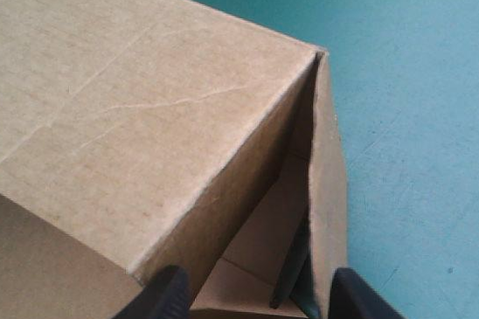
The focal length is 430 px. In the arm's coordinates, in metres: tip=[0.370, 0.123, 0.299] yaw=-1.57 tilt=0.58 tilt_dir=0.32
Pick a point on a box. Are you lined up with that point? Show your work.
Box: at (152, 128)
Going straight down, the gripper lands at: (309, 278)
Gap right in the image ≈ -0.032 m
Gap up in the image ≈ 0.049 m
Image right, in the arm's axes = (cos(yaw), sin(yaw)) = (cos(-1.57), sin(-1.57)) = (0.001, -1.000)
Image up, in the arm's axes = (-sin(yaw), cos(yaw)) = (1.000, 0.001)
Move = gap right × image right + gap up × image up = -0.032 × (0.001, -1.000) + 0.049 × (1.000, 0.001) = (0.049, 0.032) m
Target = tip + move = (0.370, 0.123) + (0.049, 0.032) = (0.419, 0.155) m
Distance to move = √(0.049² + 0.032²) = 0.059 m
Lined up (within 0.02 m)? 0.059 ≥ 0.02, so no
